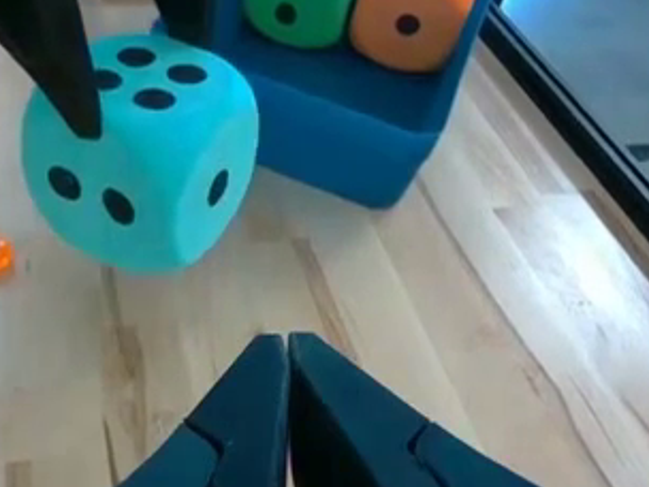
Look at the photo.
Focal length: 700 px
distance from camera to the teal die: 26.8 centimetres.
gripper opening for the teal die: 10.4 centimetres.
